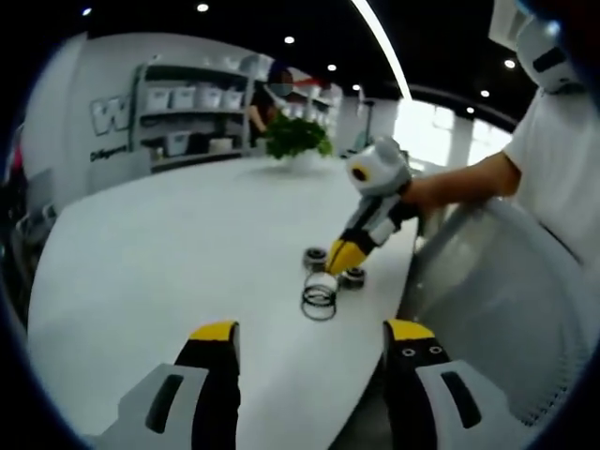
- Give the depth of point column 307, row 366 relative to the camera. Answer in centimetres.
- about 16.5 cm
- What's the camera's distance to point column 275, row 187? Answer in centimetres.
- about 69.8 cm
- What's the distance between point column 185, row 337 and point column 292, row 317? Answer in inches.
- about 5.2 in
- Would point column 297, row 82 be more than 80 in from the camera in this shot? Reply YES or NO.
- YES
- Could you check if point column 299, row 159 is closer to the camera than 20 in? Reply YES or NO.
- NO
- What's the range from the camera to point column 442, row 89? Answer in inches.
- about 106.5 in
